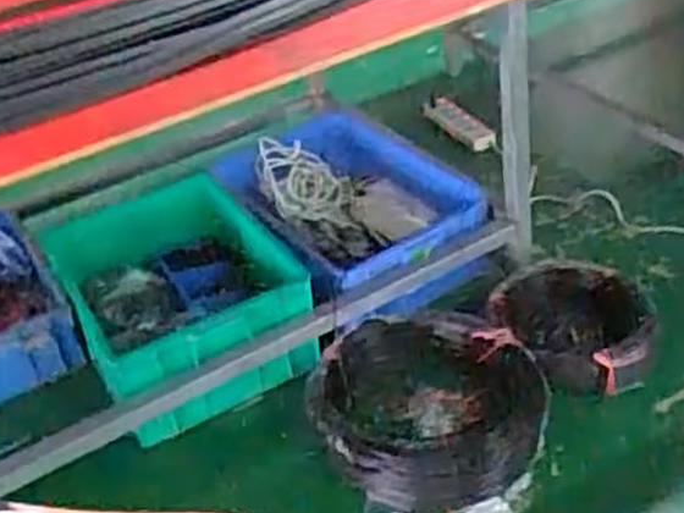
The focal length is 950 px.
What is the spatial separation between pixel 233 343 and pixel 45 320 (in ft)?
1.387

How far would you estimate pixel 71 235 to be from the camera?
2151 mm

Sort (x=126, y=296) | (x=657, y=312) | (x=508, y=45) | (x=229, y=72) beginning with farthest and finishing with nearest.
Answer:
(x=126, y=296) → (x=657, y=312) → (x=508, y=45) → (x=229, y=72)

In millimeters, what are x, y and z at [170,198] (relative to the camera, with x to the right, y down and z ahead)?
(-387, -132, 2156)

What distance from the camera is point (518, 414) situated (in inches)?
67.43

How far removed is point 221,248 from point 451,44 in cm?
118.4

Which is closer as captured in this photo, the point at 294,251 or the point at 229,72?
the point at 229,72

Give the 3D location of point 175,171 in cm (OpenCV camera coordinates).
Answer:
(-41.5, -21.2, 237.1)

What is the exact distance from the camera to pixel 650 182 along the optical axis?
2223mm

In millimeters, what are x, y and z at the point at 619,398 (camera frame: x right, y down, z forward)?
(500, 256, 1706)

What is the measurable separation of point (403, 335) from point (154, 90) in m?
0.720

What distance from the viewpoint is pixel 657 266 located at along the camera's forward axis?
1.981m

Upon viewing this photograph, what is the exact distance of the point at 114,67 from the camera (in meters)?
1.455

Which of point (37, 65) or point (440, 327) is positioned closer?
point (37, 65)

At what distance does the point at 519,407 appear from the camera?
1.724 meters

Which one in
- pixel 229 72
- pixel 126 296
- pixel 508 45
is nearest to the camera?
pixel 229 72

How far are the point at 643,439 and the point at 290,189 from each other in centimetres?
103.3

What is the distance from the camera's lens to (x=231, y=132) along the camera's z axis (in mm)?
2498

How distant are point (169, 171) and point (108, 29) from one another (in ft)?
2.824

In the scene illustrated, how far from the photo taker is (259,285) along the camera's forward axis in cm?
203.1

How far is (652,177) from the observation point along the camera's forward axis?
87.41 inches

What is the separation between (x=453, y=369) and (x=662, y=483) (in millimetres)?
423

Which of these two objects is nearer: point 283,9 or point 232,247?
point 283,9
